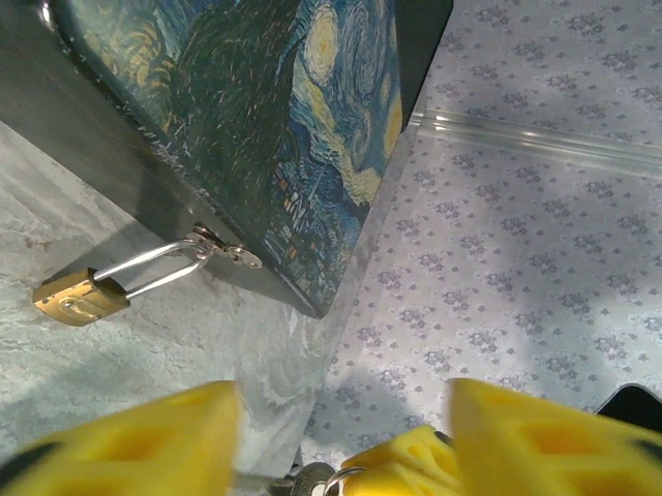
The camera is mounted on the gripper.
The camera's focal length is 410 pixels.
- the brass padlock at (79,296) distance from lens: 17.2 cm
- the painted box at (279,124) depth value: 16.0 cm
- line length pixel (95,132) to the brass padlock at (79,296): 9.0 cm
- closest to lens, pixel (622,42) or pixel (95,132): pixel (95,132)
